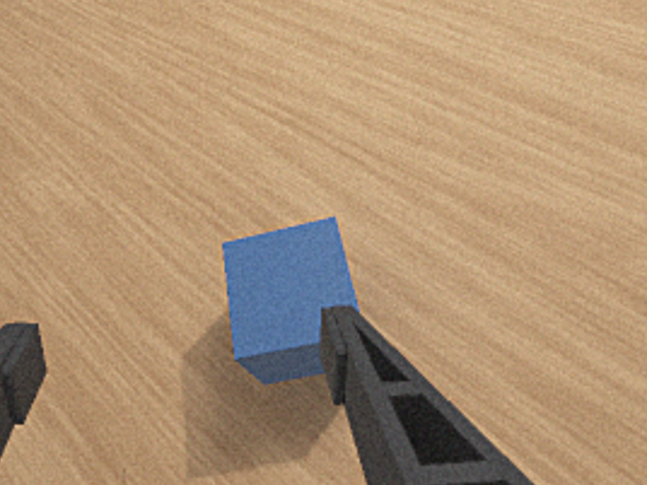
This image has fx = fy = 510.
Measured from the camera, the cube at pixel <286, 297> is 0.20 m away.
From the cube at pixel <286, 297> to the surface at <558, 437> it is 0.11 m.
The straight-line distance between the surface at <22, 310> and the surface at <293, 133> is 0.18 m.
